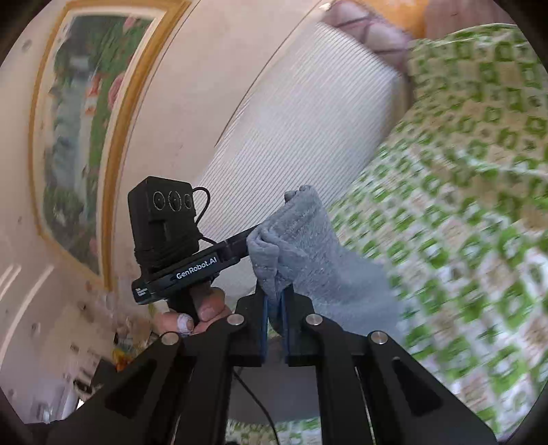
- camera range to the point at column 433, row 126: 28.0 cm
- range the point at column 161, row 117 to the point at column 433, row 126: 86.7 cm
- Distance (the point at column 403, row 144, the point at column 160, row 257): 46.4 cm
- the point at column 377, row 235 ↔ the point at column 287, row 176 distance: 32.9 cm
